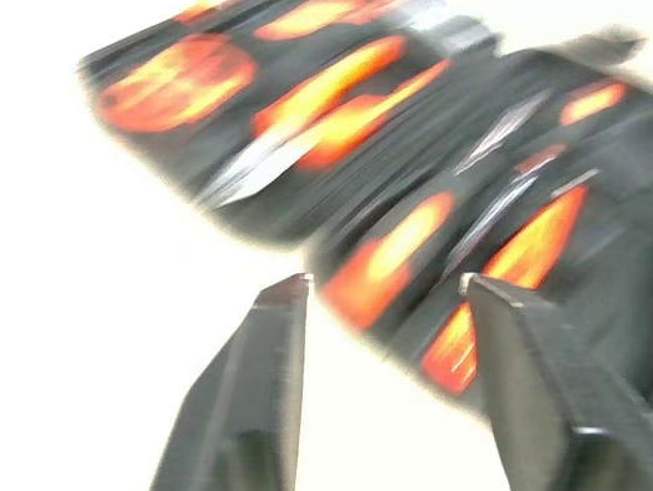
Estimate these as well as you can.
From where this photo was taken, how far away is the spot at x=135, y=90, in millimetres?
Maybe 226 mm.
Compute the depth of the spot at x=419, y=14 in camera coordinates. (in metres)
About 0.299 m from the camera.
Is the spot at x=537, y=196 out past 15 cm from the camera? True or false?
True
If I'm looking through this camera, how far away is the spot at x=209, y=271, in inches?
I'd estimate 7.5 in.
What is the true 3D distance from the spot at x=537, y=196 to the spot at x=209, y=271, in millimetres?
Best guess: 137 mm.
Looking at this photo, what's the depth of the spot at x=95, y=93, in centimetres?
It's 22.5 cm away.
